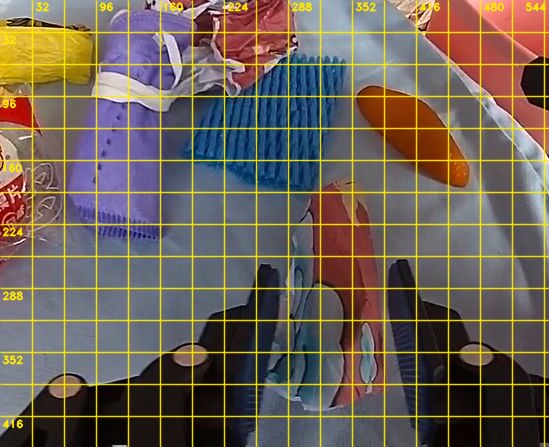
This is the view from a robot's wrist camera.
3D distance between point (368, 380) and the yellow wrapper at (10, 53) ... 20.3 cm.
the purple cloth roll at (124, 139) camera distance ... 14.7 cm.
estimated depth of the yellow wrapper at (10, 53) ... 16.6 cm.
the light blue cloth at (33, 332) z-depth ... 13.3 cm.
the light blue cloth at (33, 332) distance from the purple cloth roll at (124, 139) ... 7.8 cm.
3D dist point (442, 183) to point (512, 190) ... 3.6 cm.
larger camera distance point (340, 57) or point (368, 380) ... Point (340, 57).
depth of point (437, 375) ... 7.5 cm.
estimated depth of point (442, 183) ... 18.6 cm.
